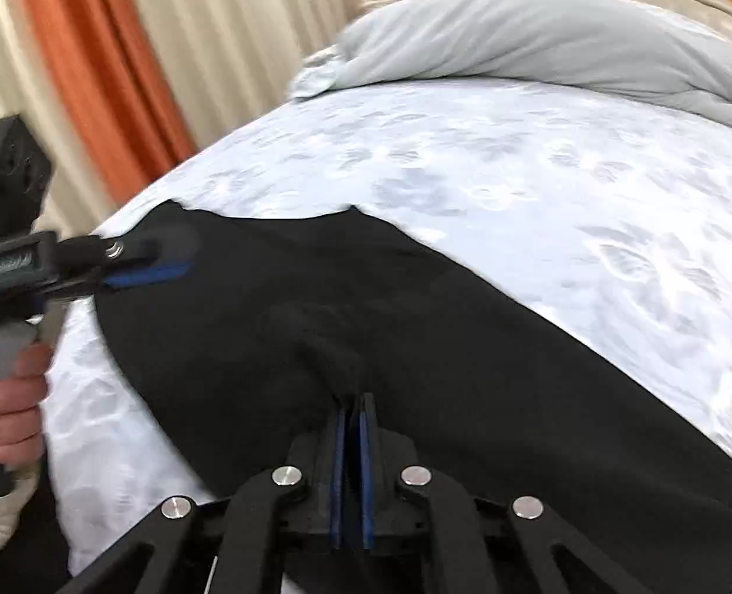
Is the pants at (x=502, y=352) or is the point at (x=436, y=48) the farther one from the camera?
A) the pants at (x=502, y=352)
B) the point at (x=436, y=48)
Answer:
B
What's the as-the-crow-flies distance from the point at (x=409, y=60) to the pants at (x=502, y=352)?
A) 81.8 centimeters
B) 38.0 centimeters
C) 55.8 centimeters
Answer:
A
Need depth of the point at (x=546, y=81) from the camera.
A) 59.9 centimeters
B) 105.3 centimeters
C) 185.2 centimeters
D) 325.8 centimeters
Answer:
A
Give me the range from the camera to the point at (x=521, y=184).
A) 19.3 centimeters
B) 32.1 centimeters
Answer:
B
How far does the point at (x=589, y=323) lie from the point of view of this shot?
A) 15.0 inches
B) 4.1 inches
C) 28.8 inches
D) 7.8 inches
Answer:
D
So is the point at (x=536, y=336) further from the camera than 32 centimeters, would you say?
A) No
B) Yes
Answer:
A
